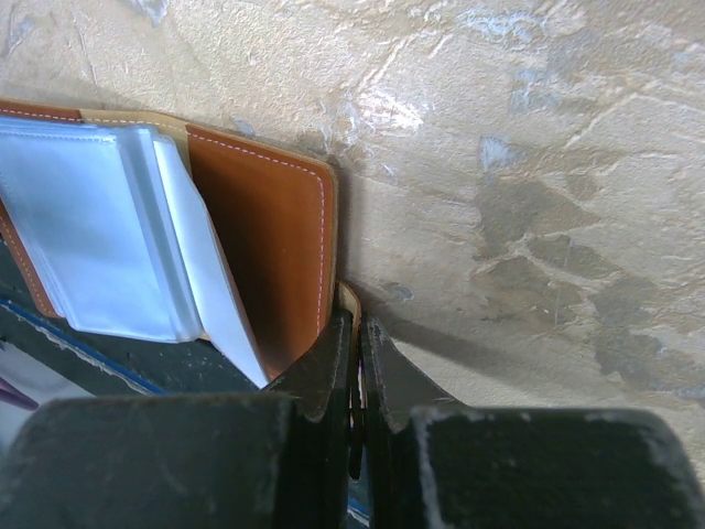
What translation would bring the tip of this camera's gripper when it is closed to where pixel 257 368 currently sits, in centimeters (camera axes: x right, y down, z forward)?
(-4.1, 2.2, 2.6)

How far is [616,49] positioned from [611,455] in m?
0.084

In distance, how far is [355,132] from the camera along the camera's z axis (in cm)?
11.7

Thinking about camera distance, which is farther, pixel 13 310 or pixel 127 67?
pixel 13 310

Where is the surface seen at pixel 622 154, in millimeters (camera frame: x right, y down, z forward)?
(56, -25, 92)

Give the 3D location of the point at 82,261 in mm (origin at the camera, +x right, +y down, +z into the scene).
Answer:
(-113, -4, 173)

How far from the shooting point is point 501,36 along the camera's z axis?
0.091m

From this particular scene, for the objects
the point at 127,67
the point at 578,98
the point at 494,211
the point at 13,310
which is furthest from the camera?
the point at 13,310

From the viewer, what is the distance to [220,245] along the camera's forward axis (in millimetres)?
153

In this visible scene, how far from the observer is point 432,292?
5.26 inches

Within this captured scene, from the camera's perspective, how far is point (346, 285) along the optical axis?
0.144 meters

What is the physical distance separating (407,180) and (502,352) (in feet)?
0.199

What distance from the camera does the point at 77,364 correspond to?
0.926 feet

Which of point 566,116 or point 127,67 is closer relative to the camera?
point 566,116

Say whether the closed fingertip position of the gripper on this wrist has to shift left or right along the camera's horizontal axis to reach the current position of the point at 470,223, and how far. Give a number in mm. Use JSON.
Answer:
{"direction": "right", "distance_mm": 31}

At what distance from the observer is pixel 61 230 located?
166mm

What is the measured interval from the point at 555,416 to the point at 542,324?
9.6cm

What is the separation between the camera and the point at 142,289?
0.569ft

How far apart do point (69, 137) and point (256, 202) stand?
0.067 metres

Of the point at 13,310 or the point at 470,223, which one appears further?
the point at 13,310

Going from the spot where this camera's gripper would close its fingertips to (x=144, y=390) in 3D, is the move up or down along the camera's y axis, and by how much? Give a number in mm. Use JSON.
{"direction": "down", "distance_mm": 53}

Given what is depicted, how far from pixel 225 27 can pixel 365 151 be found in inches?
2.04

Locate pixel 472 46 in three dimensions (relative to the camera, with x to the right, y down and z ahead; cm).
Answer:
(2.4, -4.9, 9.4)

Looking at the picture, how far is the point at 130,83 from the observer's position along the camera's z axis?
145 mm

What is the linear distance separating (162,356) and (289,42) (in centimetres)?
18.1

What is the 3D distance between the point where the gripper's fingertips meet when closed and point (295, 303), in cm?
2.2

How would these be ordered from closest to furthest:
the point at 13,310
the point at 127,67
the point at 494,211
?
1. the point at 494,211
2. the point at 127,67
3. the point at 13,310
